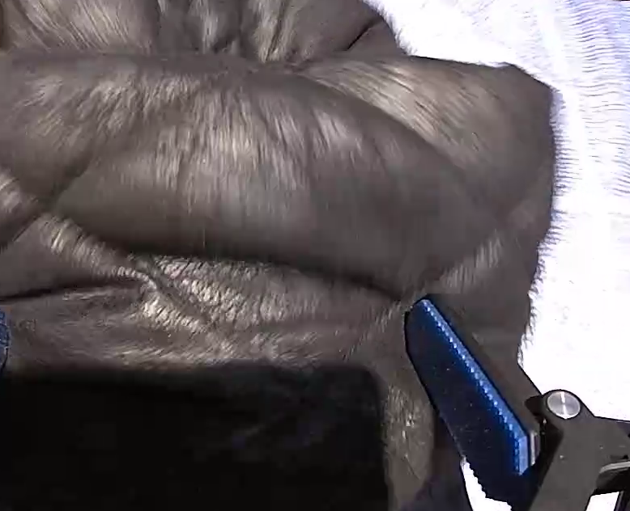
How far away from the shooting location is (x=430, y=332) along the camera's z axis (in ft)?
0.344

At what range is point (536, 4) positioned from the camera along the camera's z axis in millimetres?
251

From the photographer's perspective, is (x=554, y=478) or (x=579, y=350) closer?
(x=554, y=478)

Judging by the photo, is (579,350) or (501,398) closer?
(501,398)

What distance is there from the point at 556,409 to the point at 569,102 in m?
0.203

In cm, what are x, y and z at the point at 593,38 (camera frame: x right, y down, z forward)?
(18.0, -11.8, 25.1)

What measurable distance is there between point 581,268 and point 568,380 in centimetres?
4.8

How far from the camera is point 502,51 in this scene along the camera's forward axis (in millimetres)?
229

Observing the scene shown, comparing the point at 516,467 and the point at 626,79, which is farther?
the point at 626,79

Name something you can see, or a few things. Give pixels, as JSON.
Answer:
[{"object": "sleeve", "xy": [206, 134]}]

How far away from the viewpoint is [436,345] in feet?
0.332

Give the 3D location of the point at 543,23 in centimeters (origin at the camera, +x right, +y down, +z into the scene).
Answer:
(14.0, -12.3, 24.5)

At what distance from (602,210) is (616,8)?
0.571ft

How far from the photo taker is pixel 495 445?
7.8cm

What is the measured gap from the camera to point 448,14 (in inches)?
9.12

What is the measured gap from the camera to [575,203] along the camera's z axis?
0.205 m

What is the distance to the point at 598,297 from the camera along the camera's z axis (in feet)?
0.629

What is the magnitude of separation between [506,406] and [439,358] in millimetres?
24
